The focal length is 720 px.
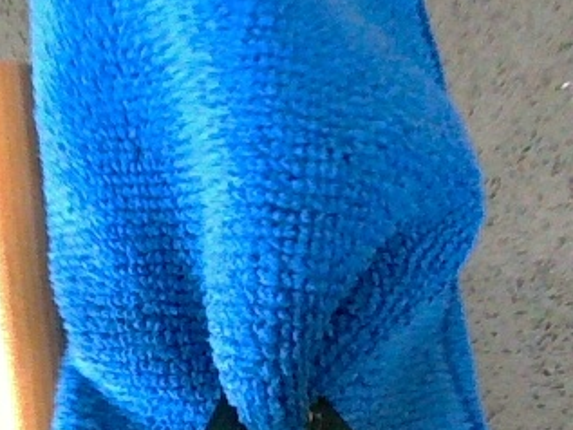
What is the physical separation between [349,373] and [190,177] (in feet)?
0.115

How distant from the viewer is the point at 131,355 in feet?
0.332

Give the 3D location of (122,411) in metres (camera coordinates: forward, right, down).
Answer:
(0.102, -0.024, 0.029)

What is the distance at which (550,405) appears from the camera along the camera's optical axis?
245 mm

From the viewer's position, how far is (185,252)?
0.334 feet

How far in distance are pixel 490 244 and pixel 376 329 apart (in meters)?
0.168

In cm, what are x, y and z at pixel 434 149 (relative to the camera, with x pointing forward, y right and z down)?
(10.6, 2.1, -0.9)

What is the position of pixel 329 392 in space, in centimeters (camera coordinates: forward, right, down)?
(9.6, 0.6, 2.4)

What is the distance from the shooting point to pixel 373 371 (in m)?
0.103

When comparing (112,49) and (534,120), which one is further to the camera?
(534,120)

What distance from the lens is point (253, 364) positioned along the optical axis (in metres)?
0.087

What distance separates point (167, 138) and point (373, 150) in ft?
0.099

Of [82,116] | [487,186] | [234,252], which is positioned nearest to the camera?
[234,252]

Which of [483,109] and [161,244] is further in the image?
[483,109]

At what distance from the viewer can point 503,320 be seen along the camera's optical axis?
0.253 m

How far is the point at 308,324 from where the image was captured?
9.1 cm

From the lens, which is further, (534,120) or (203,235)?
(534,120)

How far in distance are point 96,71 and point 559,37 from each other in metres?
0.210

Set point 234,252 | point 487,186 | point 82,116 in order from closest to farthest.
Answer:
point 234,252 < point 82,116 < point 487,186

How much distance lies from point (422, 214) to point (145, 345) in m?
0.043

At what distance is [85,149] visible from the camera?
4.40 inches

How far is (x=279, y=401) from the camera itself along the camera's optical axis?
0.282 feet

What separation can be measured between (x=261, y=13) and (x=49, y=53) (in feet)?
0.124
